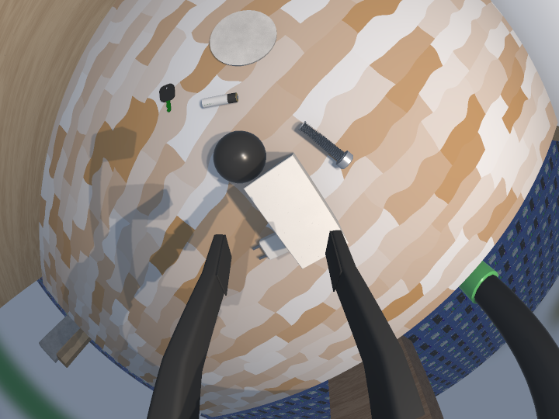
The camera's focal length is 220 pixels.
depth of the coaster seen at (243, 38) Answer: ~0.241 m
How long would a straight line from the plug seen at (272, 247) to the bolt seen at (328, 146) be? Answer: ~0.163 m
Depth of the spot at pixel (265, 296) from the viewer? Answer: ~0.365 m
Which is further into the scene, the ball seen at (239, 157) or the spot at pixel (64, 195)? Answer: the spot at pixel (64, 195)
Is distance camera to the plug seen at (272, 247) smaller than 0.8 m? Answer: yes
